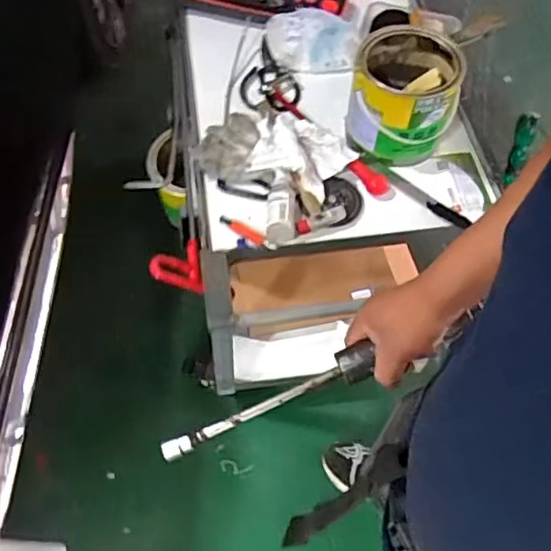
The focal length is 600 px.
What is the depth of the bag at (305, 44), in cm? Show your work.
Opposite edges: (263, 40), (359, 40)
Actual size ≈ 17.4 cm
Size in the image = 359 − 263 = 96 px
Depth = focal length × actual size / size in the image = 600 × 17.4 / 96 = 108.8 cm
